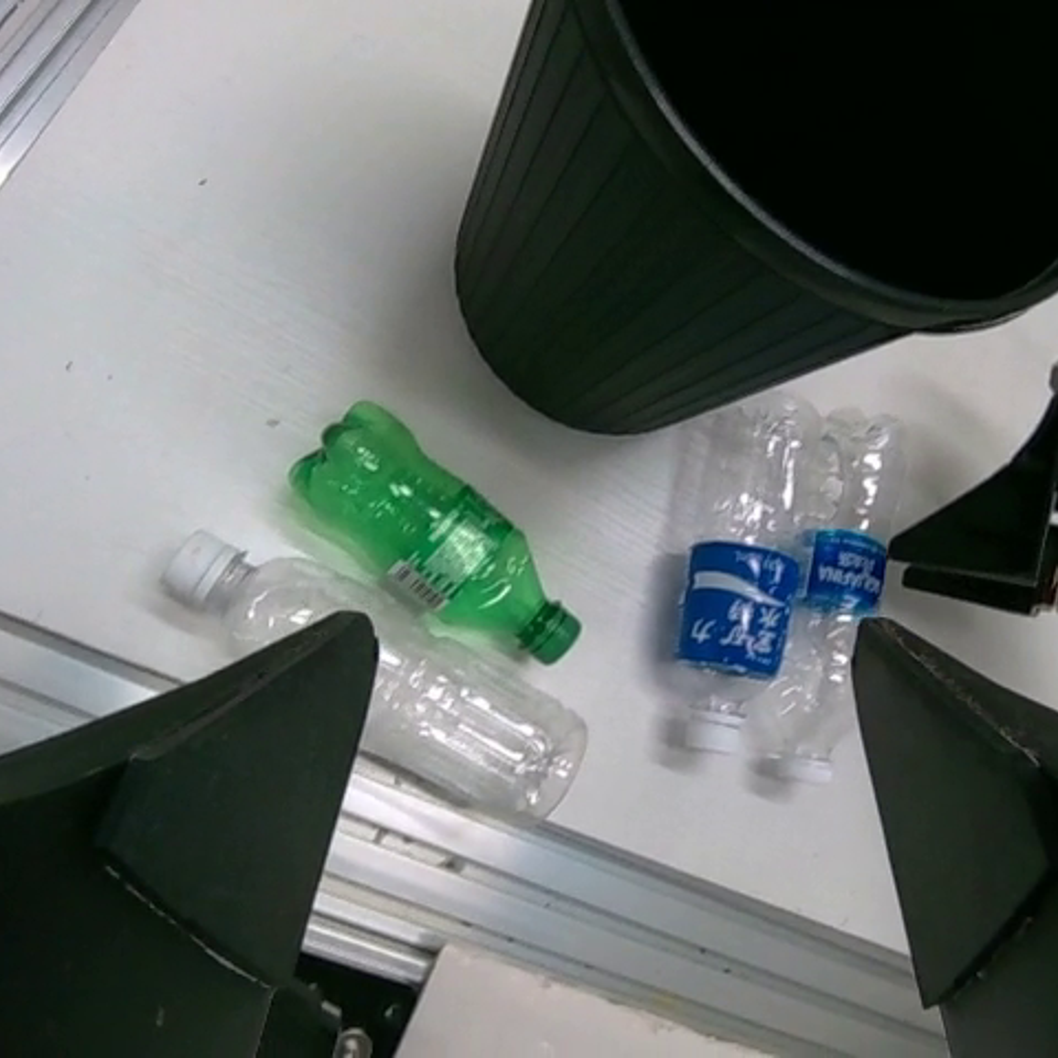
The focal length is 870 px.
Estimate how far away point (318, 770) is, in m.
0.13
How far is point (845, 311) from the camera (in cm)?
28.1
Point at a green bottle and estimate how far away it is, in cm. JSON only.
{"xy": [419, 527], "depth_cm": 41.0}
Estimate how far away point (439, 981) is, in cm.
43.3
